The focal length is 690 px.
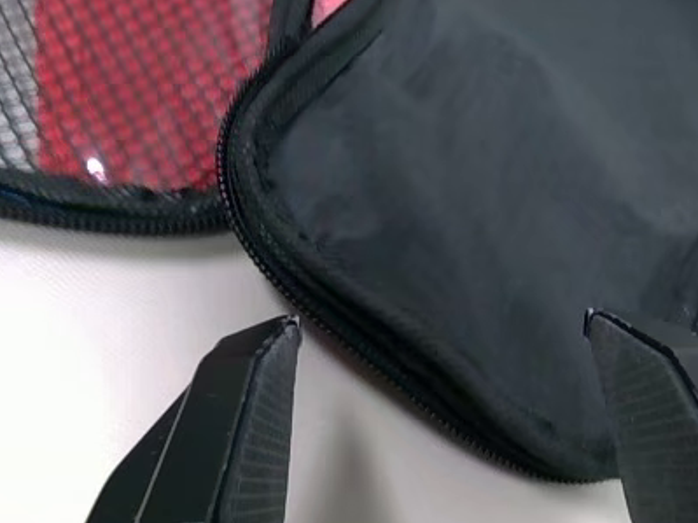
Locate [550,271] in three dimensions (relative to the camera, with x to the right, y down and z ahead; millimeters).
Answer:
(44, 2, 148)

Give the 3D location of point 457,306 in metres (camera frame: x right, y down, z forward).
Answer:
(0.021, 0.009, 0.135)

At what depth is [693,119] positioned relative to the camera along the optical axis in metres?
0.201

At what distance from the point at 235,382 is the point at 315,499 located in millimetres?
51

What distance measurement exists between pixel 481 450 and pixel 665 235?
0.075 m

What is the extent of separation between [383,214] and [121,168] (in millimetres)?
50

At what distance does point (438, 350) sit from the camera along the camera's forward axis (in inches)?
4.90

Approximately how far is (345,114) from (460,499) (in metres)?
0.080

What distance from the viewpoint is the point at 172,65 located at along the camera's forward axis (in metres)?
0.148

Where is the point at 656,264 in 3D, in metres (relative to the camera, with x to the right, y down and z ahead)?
(0.072, 0.001, 0.158)

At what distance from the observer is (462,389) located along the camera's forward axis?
12.4cm

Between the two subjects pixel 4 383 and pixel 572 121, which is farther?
pixel 572 121

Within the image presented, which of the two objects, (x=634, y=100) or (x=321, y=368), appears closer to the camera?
(x=321, y=368)

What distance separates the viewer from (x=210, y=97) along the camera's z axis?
147mm

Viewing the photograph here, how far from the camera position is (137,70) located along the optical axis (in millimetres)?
144

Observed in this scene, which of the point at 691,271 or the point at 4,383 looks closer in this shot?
the point at 4,383

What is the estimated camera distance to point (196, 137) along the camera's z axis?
0.461 ft

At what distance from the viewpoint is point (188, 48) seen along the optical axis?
0.152m

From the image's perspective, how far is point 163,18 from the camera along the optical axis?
6.04 inches

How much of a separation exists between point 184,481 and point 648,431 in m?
0.054

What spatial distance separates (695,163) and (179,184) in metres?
0.140
